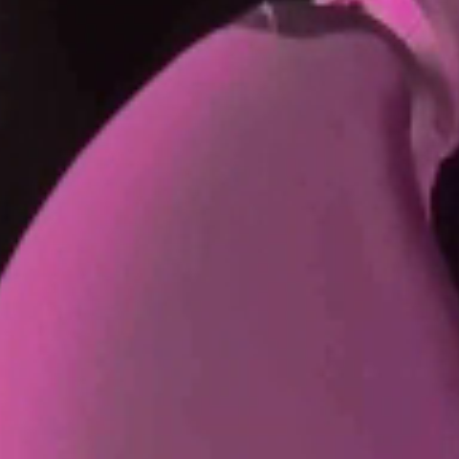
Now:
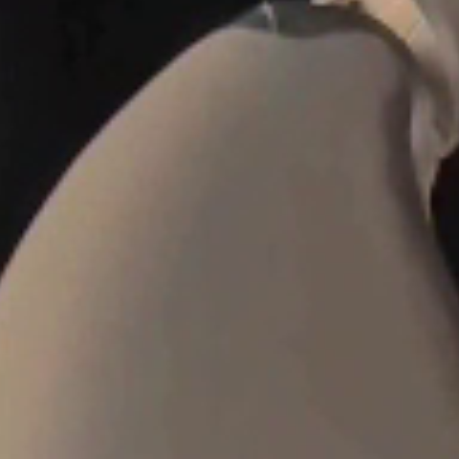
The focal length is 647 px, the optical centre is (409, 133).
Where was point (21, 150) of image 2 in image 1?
[33, 140]
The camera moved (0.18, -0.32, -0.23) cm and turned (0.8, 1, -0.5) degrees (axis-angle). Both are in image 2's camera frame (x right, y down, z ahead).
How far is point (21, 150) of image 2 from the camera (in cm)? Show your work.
Match in image 1: (33, 140)
Lens distortion: too large to triangulate
Estimated depth ≈ 66.8 cm
